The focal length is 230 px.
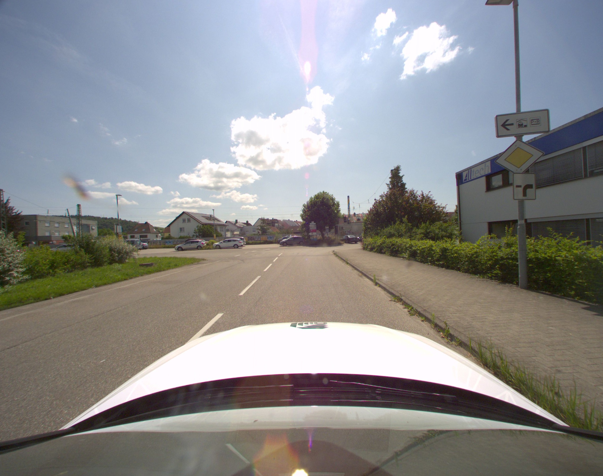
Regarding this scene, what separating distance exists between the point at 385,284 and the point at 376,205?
599 inches

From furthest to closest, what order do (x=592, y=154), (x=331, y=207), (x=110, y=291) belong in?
(x=331, y=207)
(x=592, y=154)
(x=110, y=291)

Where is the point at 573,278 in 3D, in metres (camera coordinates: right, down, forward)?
(5.23, 0.81, 4.41)

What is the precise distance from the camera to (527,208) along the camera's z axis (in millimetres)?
11569

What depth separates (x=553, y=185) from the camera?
10.3 meters

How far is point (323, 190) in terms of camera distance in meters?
40.0

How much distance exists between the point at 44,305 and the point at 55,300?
66cm

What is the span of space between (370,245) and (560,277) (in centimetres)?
1351

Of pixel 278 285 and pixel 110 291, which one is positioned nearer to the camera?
pixel 278 285

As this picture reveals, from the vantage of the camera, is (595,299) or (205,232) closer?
(595,299)

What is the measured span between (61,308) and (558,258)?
11.9 m

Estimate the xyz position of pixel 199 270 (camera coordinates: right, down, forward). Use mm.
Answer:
(-5881, 1854, 12432)

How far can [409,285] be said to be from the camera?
6124 millimetres

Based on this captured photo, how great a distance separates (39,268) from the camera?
11.0 meters

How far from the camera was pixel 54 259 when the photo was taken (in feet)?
39.7

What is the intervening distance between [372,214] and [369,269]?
38.6ft

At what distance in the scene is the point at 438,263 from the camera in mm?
8876

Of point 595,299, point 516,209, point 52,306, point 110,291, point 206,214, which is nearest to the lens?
point 595,299

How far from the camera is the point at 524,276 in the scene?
17.5 feet

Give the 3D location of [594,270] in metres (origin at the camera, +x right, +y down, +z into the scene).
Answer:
(5.04, 0.59, 3.93)

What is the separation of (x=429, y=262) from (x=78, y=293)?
1328cm

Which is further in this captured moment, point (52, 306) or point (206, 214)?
point (206, 214)

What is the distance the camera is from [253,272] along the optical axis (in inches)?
403
